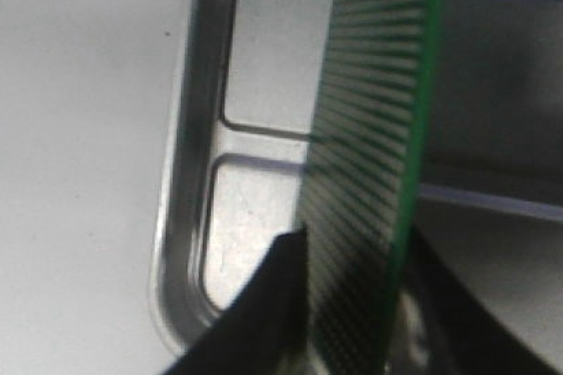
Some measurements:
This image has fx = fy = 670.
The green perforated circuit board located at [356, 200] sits 14 millimeters from the gripper's fingertips.
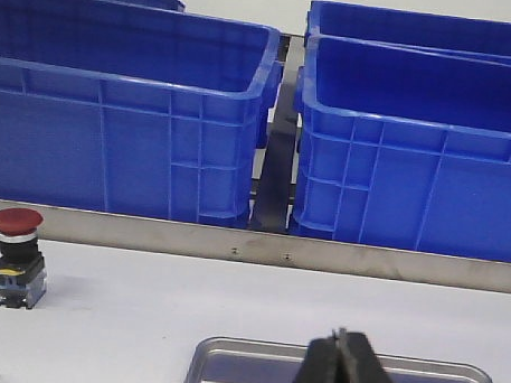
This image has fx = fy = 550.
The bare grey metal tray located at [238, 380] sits 315 millimeters from the gripper's fingertips.
